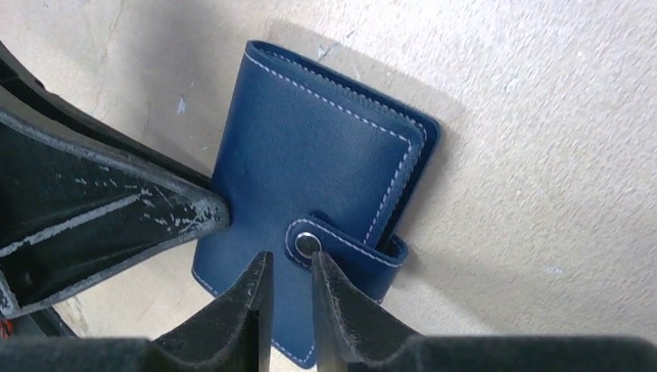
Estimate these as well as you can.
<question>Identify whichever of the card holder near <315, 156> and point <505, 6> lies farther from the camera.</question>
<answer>The card holder near <315, 156></answer>
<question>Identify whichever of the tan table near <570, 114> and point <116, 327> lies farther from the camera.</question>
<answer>Point <116, 327></answer>
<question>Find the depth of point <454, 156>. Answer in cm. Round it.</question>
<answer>About 14 cm</answer>
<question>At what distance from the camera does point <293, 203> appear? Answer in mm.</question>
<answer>About 158 mm</answer>
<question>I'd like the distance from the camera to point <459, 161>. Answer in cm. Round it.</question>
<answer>About 14 cm</answer>
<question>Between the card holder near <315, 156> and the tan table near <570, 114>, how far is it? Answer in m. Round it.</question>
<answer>About 0.07 m</answer>
